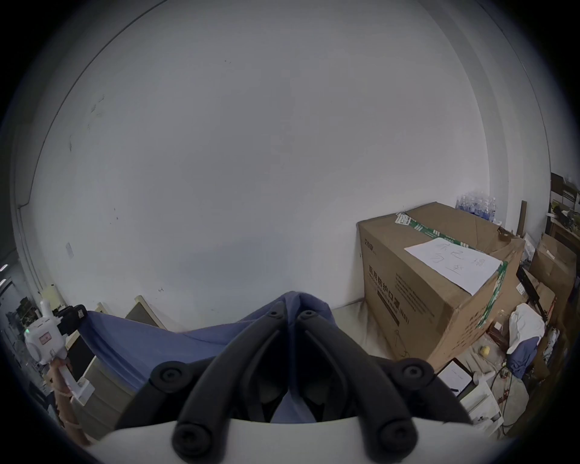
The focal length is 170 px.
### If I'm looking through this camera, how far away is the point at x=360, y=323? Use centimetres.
~79.6 centimetres

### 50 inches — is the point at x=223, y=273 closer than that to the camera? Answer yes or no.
Yes

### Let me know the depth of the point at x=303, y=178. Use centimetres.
~72.4 centimetres

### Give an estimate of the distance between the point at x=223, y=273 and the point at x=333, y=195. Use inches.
~26.9 inches

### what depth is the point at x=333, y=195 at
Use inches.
~29.7 inches

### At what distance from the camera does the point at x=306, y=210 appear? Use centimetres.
~77.3 centimetres

